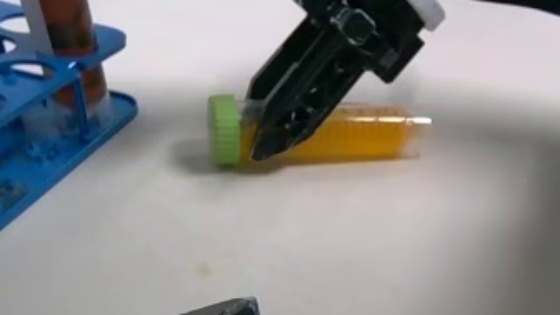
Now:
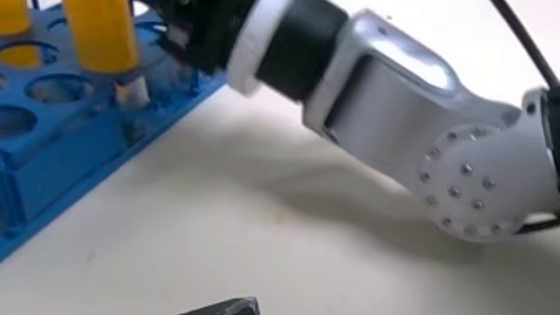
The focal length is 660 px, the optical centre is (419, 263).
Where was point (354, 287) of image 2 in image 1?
out of view
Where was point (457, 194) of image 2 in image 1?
moved
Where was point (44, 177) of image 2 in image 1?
out of view
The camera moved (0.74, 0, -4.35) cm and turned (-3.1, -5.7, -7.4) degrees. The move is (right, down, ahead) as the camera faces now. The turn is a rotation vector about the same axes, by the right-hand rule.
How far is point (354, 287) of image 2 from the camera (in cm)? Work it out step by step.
In image 1: out of view, so can't triangulate
Depth ≈ 29.6 cm
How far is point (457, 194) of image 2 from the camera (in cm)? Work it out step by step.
In image 1: it moved, so can't triangulate
Depth ≈ 29.6 cm
